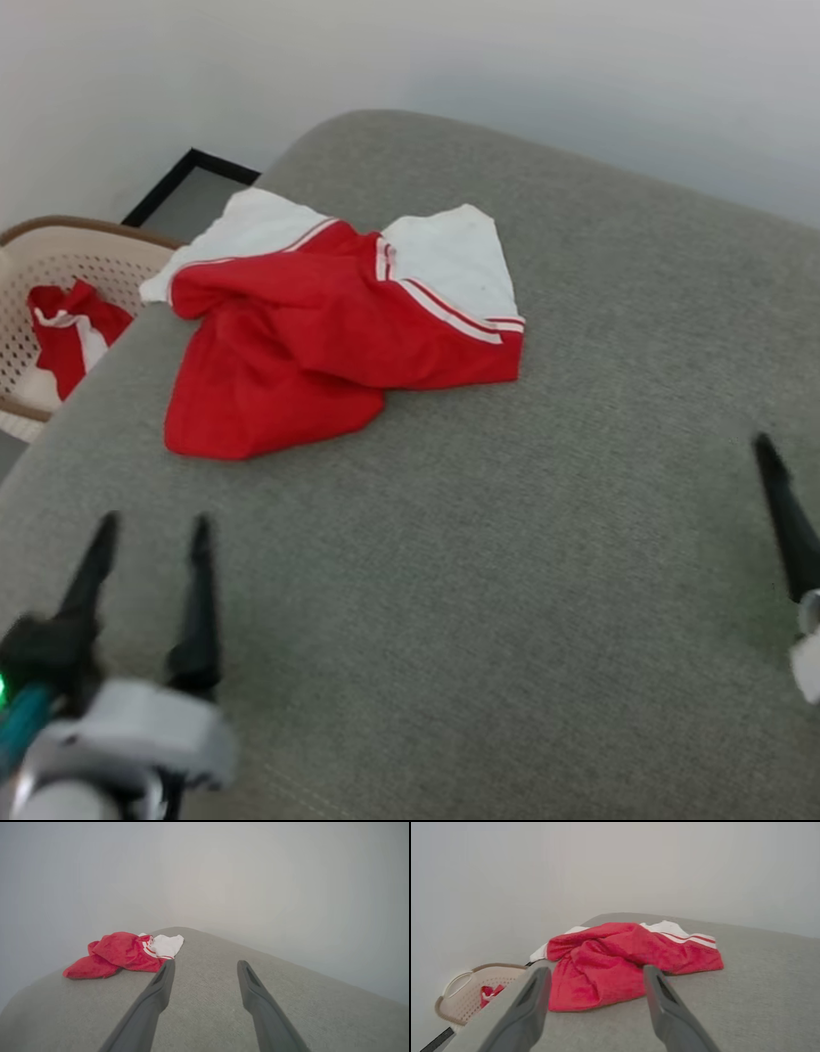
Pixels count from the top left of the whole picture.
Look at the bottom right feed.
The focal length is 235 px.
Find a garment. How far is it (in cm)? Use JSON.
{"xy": [606, 955], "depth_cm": 32.5}
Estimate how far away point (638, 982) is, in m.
0.287
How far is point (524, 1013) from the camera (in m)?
0.080
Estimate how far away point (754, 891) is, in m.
0.558
